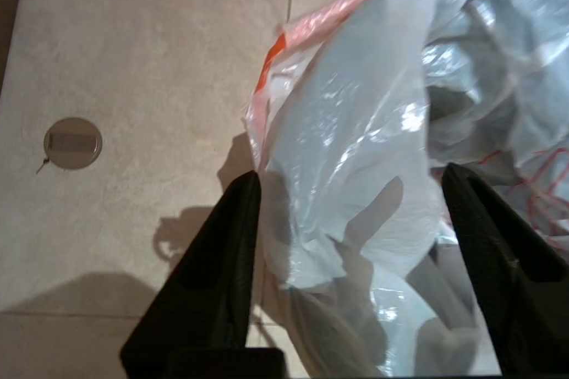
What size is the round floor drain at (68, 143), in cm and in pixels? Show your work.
Real size ~ 6.0 cm
Endpoints: (44, 143), (101, 143)
Apparent size = 101 - 44 = 57 px
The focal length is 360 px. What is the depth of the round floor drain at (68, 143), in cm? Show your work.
Distance from the camera = focal length * real size / apparent size = 360 * 6.0 / 57 = 37.9 cm
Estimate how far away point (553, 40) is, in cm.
16.9
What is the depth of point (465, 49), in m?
0.179
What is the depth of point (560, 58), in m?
0.174
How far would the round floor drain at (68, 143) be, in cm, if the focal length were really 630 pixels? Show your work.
Distance from the camera = focal length * real size / apparent size = 630 * 6.0 / 57 = 66.3 cm
